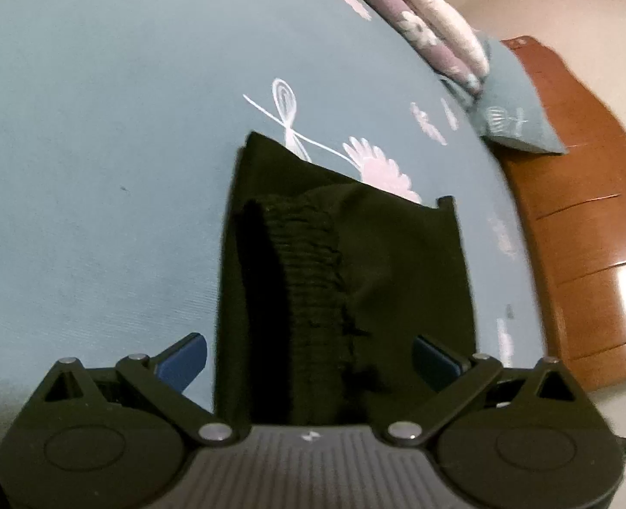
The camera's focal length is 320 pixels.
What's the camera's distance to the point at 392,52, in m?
~0.624 meters
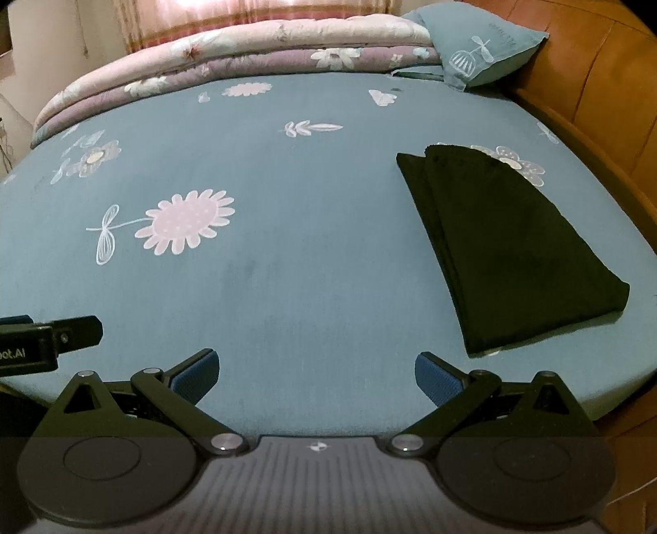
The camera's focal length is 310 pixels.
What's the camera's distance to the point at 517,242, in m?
~0.303 meters
